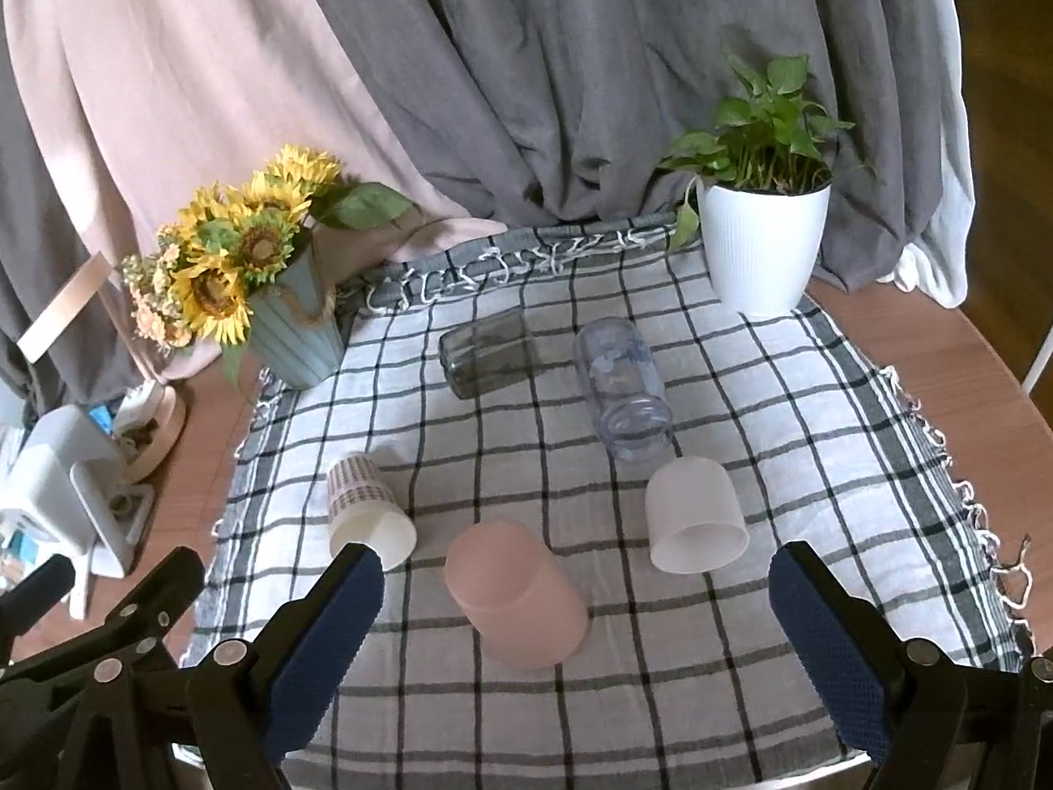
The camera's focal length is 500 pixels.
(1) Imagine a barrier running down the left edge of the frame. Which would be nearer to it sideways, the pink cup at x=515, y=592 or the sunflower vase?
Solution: the sunflower vase
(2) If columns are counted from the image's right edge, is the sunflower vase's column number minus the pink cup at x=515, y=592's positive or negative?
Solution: positive
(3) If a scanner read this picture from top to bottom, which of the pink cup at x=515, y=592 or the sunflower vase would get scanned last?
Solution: the pink cup
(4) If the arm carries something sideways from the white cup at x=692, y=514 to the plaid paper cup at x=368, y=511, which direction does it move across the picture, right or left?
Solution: left
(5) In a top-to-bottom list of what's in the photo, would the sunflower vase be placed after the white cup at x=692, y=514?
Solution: no
